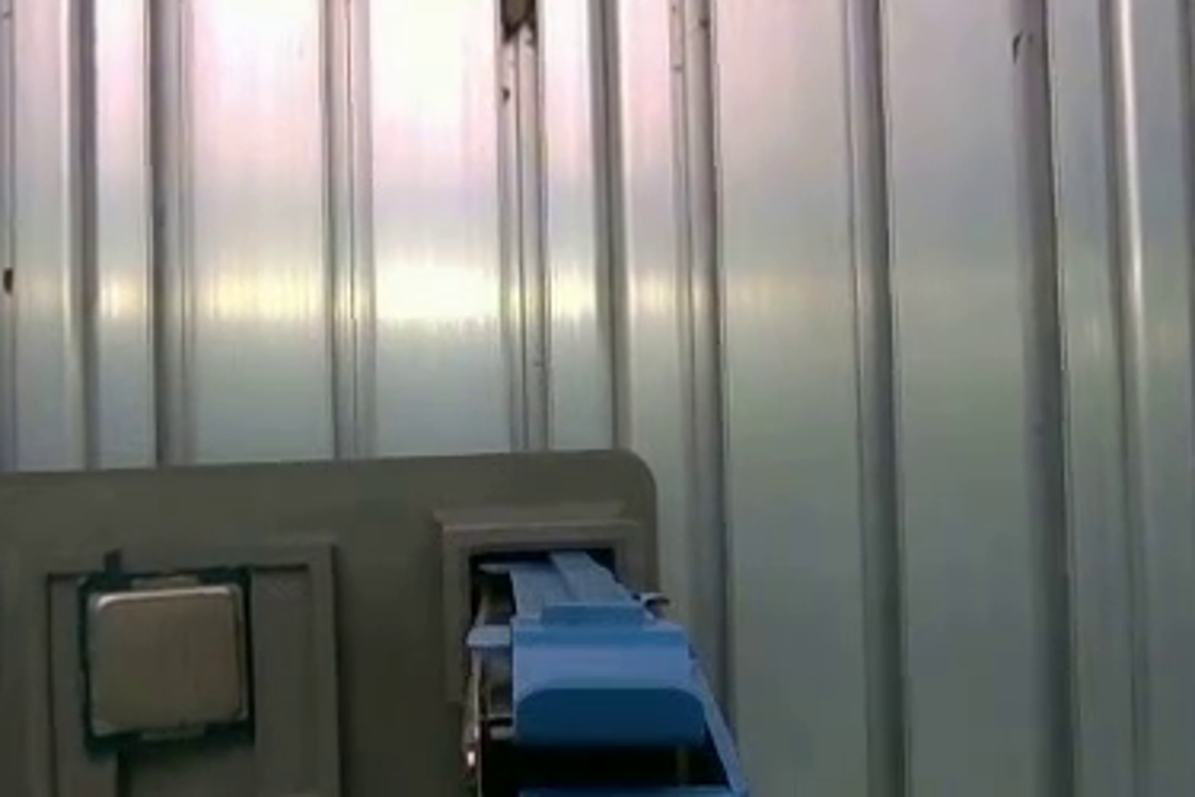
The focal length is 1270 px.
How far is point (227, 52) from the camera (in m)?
0.29
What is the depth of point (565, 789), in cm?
11.6
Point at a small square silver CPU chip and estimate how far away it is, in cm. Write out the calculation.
Position in the image: (167, 667)
Edges: (88, 662), (244, 654)
Size in pixels = sqrt((244 - 88)**2 + (662 - 654)**2) = 156 px
True size ~ 3.2 cm
Distance from the camera = focal length * true size / size in pixels = 1270 * 3.2 / 156 = 26.1 cm
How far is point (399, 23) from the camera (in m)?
0.29
